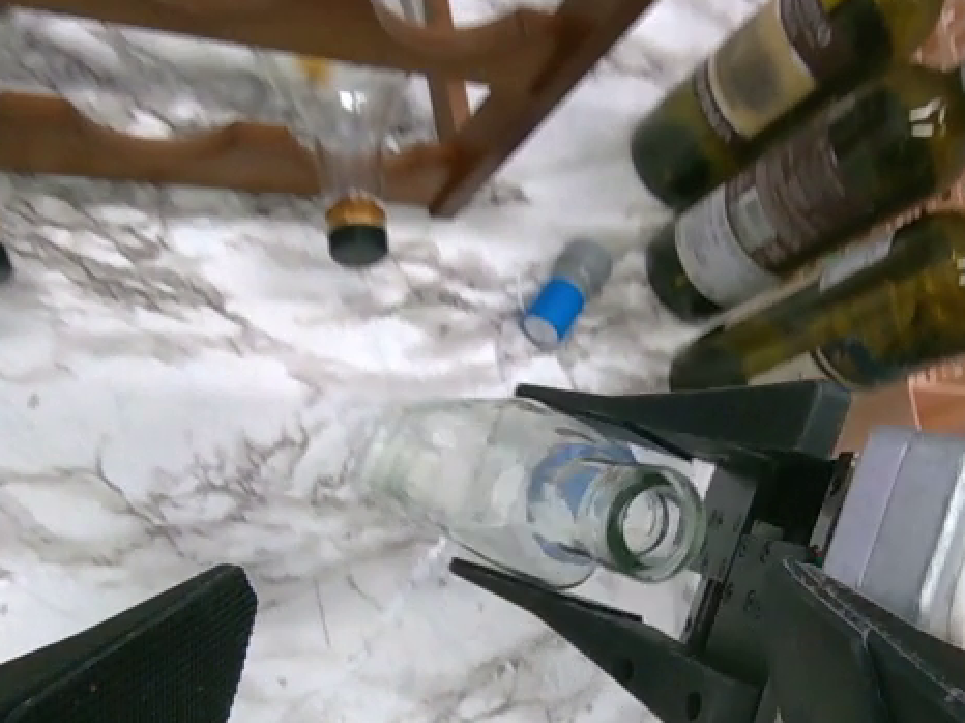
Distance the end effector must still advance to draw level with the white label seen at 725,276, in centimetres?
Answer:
approx. 35.4 cm
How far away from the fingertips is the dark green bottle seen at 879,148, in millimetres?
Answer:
approx. 384 mm
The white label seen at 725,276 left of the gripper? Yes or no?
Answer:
no
